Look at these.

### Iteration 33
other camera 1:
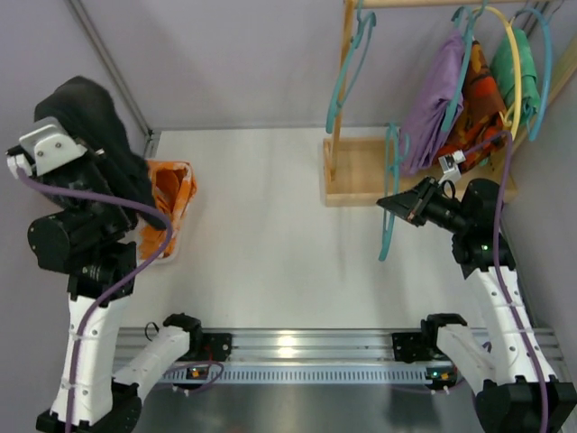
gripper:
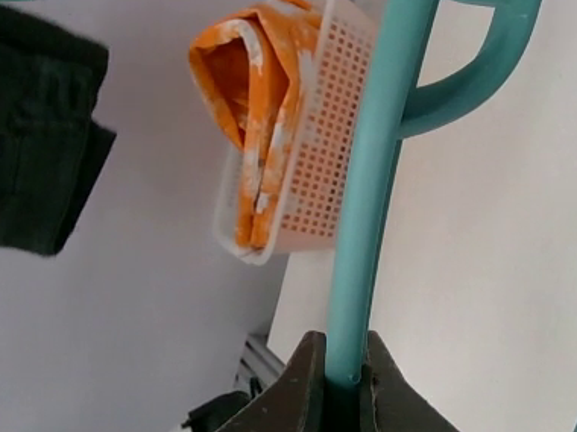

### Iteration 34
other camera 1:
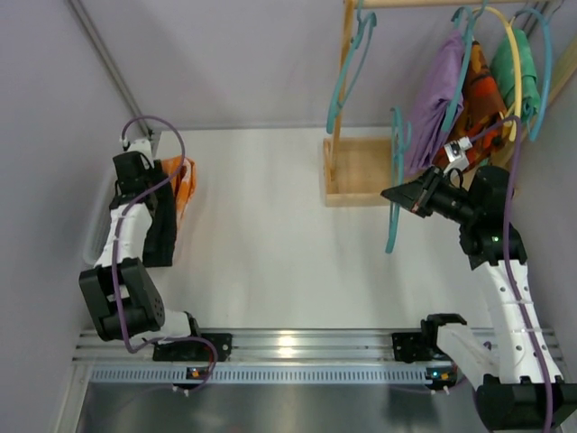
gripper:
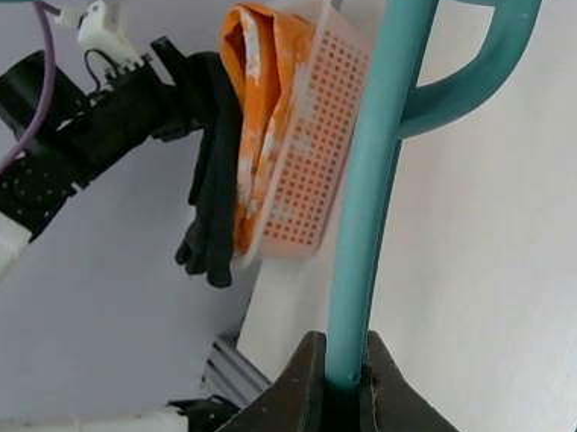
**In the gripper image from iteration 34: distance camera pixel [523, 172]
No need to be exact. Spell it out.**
Twenty inches.

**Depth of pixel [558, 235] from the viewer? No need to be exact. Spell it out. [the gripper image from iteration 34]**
Eighteen inches.

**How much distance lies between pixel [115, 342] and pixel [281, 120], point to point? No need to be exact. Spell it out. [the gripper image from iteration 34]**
Eighteen inches.

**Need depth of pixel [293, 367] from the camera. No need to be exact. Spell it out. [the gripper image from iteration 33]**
Five inches.

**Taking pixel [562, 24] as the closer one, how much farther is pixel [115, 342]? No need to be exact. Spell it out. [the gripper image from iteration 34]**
Sixteen inches.

